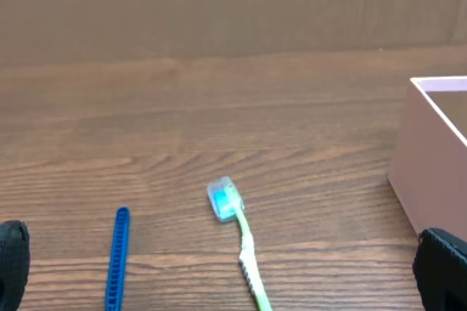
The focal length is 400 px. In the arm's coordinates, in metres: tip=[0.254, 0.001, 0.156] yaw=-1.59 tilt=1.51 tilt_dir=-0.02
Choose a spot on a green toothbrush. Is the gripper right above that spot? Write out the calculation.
Green toothbrush: pixel (228, 204)
Where the gripper would land: below the picture
Error right in the picture: about 0.000 m
Error up in the picture: about 0.172 m
Picture right, in the arm's axes = (cos(yaw), sin(yaw)) = (cos(-1.59), sin(-1.59)) = (-0.019, -1.000)
Picture up, in the arm's axes = (-sin(yaw), cos(yaw)) = (1.000, -0.019)
Move = error right * picture right + error up * picture up = 0.000 * (-0.019, -1.000) + 0.172 * (1.000, -0.019) = (0.172, -0.003) m
New position = tip + move = (0.254, 0.001) + (0.172, -0.003) = (0.426, -0.002) m
Length of the move = sqrt(0.172^2 + (-0.003)^2) = 0.172 m
Lined up (within 0.02 m)? 0.172 >= 0.02, so no
